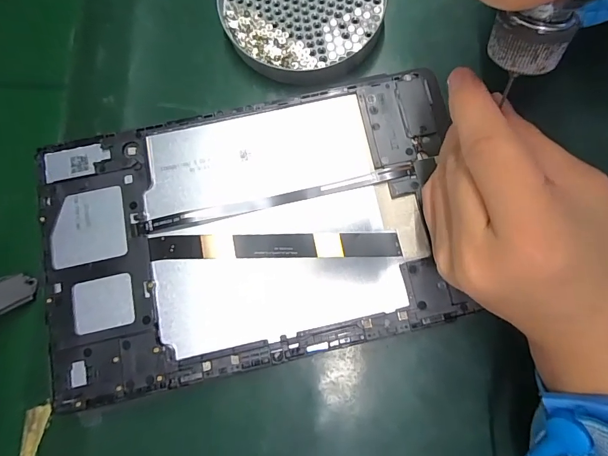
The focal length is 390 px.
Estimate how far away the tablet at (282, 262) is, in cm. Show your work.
Opposite edges: (40, 215), (447, 126)
Real span ≈ 23.9 cm
Span in pixels = √((447 − 40)² + (215 − 126)²) = 417 px
Depth = focal length × real span / span in pixels = 390 × 23.9 / 417 = 22.4 cm
